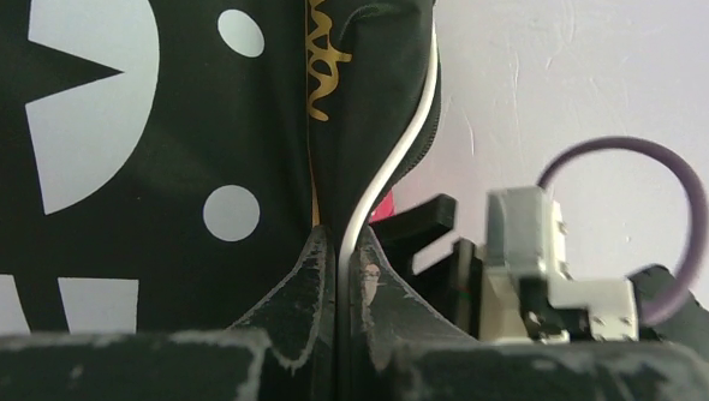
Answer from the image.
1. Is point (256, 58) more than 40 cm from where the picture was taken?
no
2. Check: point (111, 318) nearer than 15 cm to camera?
no
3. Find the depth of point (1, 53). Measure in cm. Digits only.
21.2
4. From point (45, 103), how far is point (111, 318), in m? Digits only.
0.093
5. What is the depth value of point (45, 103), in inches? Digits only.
8.3
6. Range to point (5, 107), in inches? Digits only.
8.3
